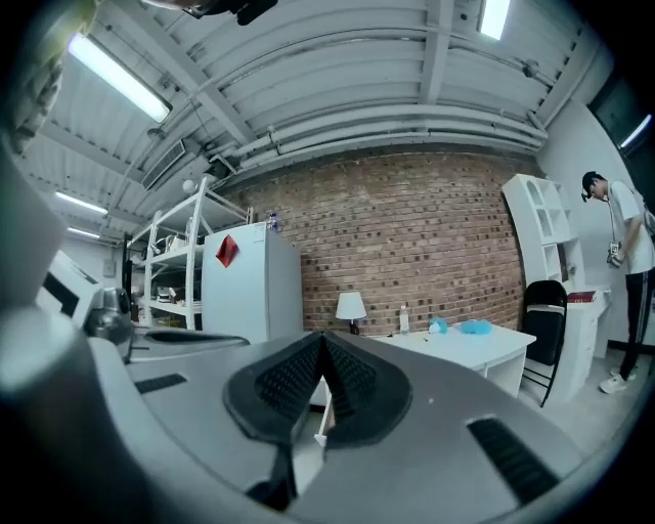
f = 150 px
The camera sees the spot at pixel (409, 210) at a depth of 118 cm.
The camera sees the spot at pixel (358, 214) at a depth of 127 cm.
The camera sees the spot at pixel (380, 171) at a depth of 130 cm.
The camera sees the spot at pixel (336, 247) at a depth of 128 cm.
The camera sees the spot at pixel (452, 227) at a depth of 107 cm.
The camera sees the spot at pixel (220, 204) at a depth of 120 cm.
